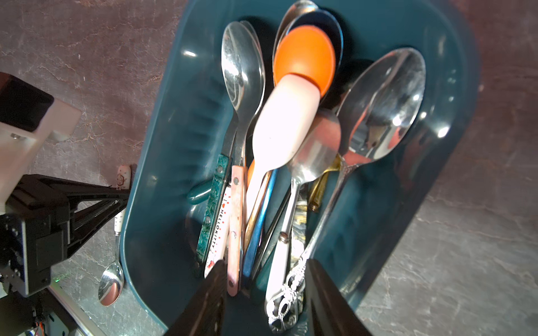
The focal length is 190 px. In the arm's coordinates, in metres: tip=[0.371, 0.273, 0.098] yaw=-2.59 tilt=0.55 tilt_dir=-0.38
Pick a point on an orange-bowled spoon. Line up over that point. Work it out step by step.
Orange-bowled spoon: at (305, 55)
Going straight down, the gripper lands at: (290, 232)
Gap right in the image ≈ 0.013 m
Gap up in the image ≈ 0.113 m
Image right, in the arm's axes = (cos(yaw), sin(yaw)) = (cos(-2.59), sin(-2.59)) = (-0.852, -0.524)
Image up, in the arm's axes = (-sin(yaw), cos(yaw)) = (0.524, -0.852)
Move = gap right × image right + gap up × image up = 0.013 × (-0.852, -0.524) + 0.113 × (0.524, -0.852) = (0.048, -0.103) m
New position = tip + move = (0.371, 0.273) + (0.048, -0.103) = (0.419, 0.170) m
Distance to move = √(0.048² + (-0.103)²) = 0.114 m
Lined up to begin with (within 0.02 m)? 0.114 ≥ 0.02, so no
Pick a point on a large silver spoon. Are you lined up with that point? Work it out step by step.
Large silver spoon: at (381, 101)
Going straight down, the gripper lands at: (290, 232)
Gap right in the image ≈ 0.057 m
Gap up in the image ≈ 0.085 m
Image right, in the arm's axes = (cos(yaw), sin(yaw)) = (cos(-2.59), sin(-2.59)) = (-0.852, -0.524)
Image up, in the arm's axes = (-sin(yaw), cos(yaw)) = (0.524, -0.852)
Move = gap right × image right + gap up × image up = 0.057 × (-0.852, -0.524) + 0.085 × (0.524, -0.852) = (-0.004, -0.102) m
New position = tip + move = (0.371, 0.273) + (-0.004, -0.102) = (0.367, 0.171) m
Distance to move = √((-0.004)² + (-0.102)²) = 0.102 m
Lined up (within 0.02 m)? 0.102 ≥ 0.02, so no
